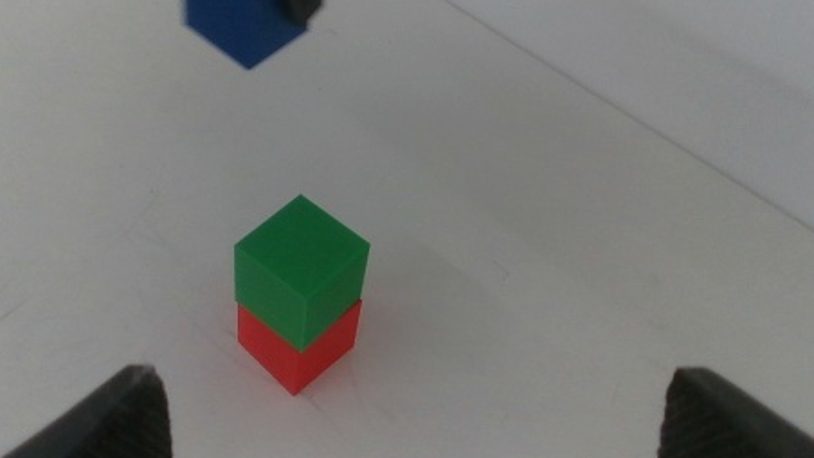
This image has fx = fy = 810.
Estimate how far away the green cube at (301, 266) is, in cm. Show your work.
Actual span ≈ 6.9 cm
Edges: (260, 318), (337, 222)
Span in the image = √((337 - 260)² + (318 - 222)²) = 123 px
Depth = focal length · actual span / span in the image = 810 · 6.9 / 123 = 45.4 cm
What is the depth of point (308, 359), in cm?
45.7
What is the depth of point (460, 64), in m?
0.687
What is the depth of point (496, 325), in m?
0.527
